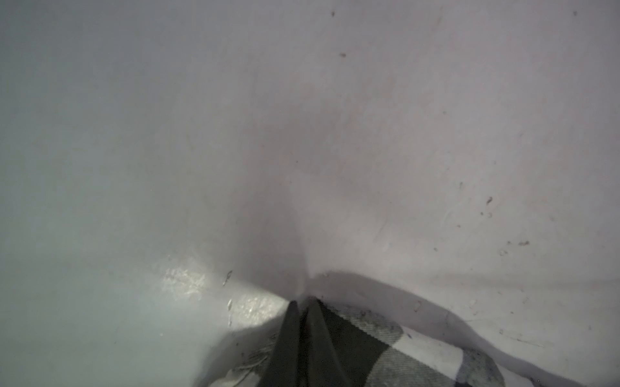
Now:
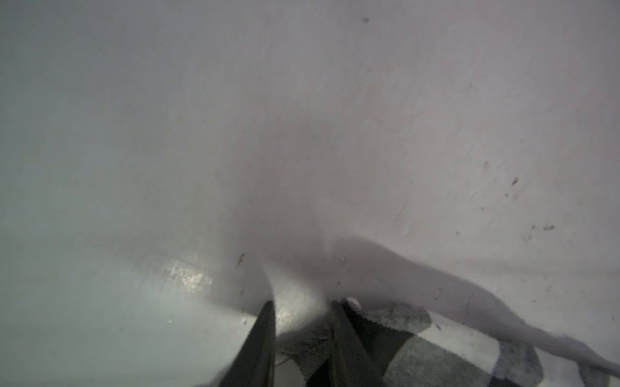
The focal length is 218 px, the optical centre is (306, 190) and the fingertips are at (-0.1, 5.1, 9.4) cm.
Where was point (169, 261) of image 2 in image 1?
[160, 279]
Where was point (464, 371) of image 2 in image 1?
[434, 381]
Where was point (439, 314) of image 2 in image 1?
[411, 329]
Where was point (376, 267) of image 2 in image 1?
[357, 281]
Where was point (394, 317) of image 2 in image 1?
[363, 320]
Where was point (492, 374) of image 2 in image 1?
[456, 380]
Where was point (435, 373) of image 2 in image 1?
[409, 384]
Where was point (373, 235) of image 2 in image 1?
[354, 252]
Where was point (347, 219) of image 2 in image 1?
[329, 237]
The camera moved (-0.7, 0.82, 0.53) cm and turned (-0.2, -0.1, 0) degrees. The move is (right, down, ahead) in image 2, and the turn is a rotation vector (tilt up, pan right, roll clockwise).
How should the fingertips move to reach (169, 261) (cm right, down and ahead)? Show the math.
Same point in image 1: (160, 279)
Lens distortion: small, but non-square pixels can throw off triangulation
Estimated depth ≈ 8.5 cm
Right of the camera ≈ -5.3 cm
Down from the camera ≈ 2.6 cm
From the fingertips = (right, down, depth) − fingertips = (-5.3, 2.6, 8.5) − (-0.1, 5.1, 9.4) = (-5.2, -2.5, -0.9) cm
Would closing now pinch that exact spot? no
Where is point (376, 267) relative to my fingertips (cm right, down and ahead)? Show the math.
Same point in image 1: (357, 281)
Lens distortion: small
Corrected for the turn = (357, 281) rotated by (0.2, 0.1, 0) degrees = (357, 280)
Disparity in x = 357 − 376 = -19 px
Pixels from centre = 357 − 306 = 51 px
Depth = (focal length × move right − pixels from centre × move ahead) ÷ disparity = (218 × (-0.7) − 51 × 0.53) ÷ (-19) = (-152.6 − 27.03) ÷ (-19) = -179.63 ÷ (-19) = 9.5 cm
Right of the camera ≈ 3.1 cm
Down from the camera ≈ 3.1 cm
From the fingertips = (right, down, depth) − fingertips = (3.1, 3.1, 9.5) − (-0.1, 5.1, 9.4) = (3.2, -2.0, 0.1) cm
Would closing now pinch that exact spot? maybe
